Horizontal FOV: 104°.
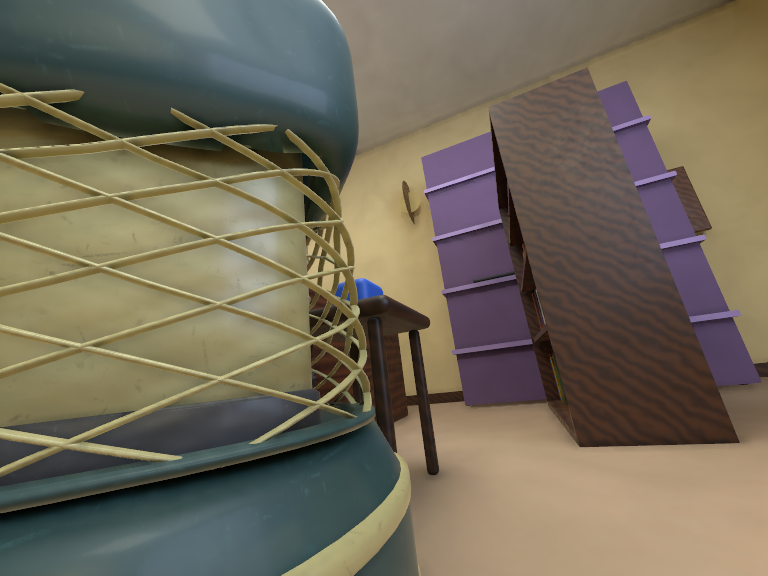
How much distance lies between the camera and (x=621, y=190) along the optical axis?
97.2cm

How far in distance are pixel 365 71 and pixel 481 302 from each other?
2.12 metres

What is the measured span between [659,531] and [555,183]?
97.0 cm

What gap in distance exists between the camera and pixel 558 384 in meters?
1.51

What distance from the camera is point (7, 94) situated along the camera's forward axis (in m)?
0.21

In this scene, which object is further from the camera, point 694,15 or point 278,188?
point 694,15

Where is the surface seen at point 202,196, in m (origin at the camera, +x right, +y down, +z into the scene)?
(-0.166, -0.083, 0.275)

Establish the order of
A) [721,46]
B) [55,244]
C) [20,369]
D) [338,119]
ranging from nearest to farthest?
[20,369], [55,244], [338,119], [721,46]

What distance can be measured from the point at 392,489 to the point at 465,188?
233.0 cm

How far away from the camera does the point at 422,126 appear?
123.85 inches

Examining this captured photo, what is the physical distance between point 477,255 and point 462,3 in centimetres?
177.3

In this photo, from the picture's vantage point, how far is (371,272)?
301.8cm

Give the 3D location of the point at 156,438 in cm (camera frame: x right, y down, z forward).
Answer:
(-15.6, 10.3, 20.7)

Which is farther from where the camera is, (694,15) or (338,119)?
(694,15)

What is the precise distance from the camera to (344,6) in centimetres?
206.2

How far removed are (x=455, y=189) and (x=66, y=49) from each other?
7.714ft

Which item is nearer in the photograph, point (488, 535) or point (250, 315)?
point (250, 315)

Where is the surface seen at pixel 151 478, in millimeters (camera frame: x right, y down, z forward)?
(-128, 105, 166)

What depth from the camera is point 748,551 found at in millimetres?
374

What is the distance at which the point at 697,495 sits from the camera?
523 mm

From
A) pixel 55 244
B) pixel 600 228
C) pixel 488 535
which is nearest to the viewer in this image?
pixel 55 244

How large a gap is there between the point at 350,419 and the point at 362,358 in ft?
0.28

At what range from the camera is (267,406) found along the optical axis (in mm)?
243
